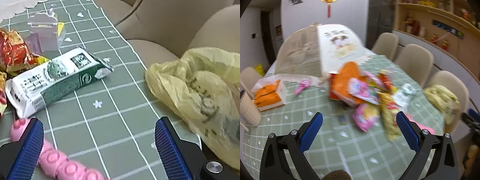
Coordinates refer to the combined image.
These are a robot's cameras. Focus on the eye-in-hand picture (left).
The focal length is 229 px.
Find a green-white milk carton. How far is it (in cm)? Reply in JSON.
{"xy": [58, 79], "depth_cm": 34.4}
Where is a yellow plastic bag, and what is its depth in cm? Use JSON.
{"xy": [220, 101], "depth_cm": 27.2}
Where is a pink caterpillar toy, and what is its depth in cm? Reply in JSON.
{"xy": [68, 168], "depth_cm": 23.1}
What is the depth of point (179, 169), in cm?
8.1
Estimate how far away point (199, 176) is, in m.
0.072
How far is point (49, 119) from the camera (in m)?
0.316
